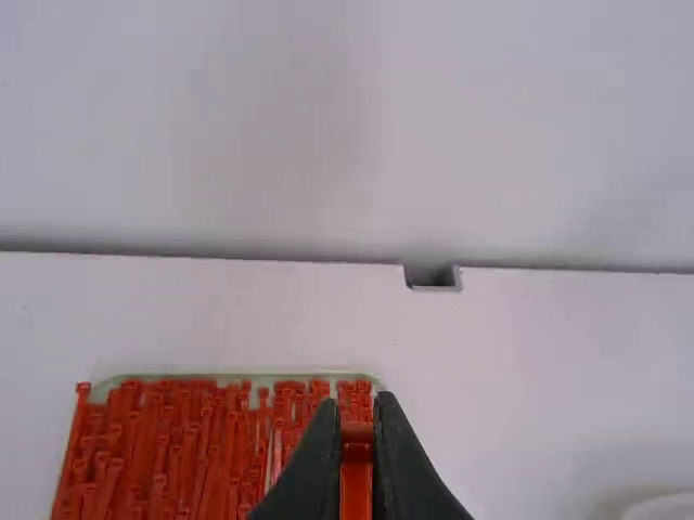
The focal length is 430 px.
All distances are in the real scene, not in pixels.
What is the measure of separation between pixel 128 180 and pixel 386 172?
0.219 m

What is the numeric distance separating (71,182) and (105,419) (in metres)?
0.197

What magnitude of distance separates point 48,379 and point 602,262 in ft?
2.017

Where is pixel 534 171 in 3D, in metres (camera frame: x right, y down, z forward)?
(0.162, -0.084, 0.384)

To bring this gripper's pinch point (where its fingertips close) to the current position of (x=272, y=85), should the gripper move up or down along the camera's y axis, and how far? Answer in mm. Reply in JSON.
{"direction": "up", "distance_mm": 156}

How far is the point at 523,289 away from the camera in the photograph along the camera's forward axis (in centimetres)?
49.6

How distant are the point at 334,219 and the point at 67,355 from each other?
26.6 centimetres

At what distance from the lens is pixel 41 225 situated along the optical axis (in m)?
0.395

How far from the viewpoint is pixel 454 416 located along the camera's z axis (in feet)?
1.329

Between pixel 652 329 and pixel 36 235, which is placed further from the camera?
pixel 652 329

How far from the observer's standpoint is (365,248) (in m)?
0.473

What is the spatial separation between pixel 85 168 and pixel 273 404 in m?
0.250

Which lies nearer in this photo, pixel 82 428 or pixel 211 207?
pixel 82 428

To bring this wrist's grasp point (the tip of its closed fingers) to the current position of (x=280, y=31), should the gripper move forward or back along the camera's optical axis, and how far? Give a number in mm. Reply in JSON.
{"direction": "forward", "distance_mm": 160}

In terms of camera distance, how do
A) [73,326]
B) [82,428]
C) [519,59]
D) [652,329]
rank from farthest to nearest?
[652,329] → [73,326] → [82,428] → [519,59]

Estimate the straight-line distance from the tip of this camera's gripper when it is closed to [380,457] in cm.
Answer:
2.9

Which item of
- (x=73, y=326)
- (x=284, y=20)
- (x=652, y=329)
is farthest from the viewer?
(x=652, y=329)

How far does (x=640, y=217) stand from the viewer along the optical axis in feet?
1.523

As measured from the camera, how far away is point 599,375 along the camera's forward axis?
0.459 metres

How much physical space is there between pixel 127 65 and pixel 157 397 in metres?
0.253

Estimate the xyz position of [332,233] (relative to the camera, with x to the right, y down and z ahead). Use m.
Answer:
(-0.025, -0.032, 0.445)

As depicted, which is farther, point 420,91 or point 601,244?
point 601,244

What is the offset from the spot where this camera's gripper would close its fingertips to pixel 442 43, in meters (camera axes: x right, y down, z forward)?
(0.055, -0.176, 0.175)

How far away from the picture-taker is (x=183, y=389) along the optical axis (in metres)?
0.360

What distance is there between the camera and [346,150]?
344mm

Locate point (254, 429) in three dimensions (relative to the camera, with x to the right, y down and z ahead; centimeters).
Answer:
(-8.7, 14.1, 35.8)

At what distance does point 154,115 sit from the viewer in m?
0.300
